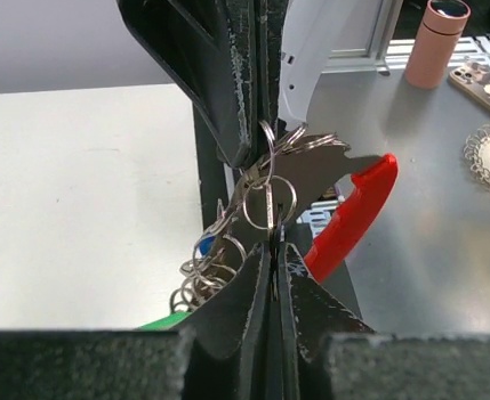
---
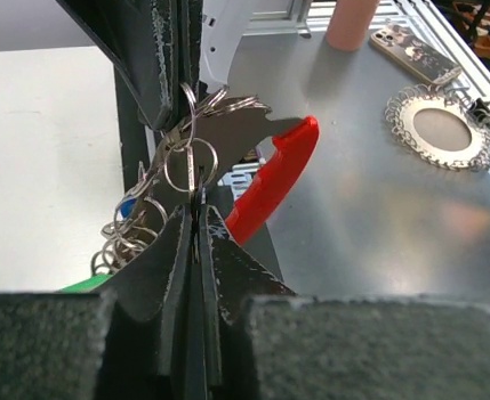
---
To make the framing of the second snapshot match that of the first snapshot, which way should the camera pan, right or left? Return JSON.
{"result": "left"}
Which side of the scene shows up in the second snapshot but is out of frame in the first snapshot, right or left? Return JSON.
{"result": "right"}
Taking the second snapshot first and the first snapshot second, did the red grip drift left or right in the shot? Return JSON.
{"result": "right"}
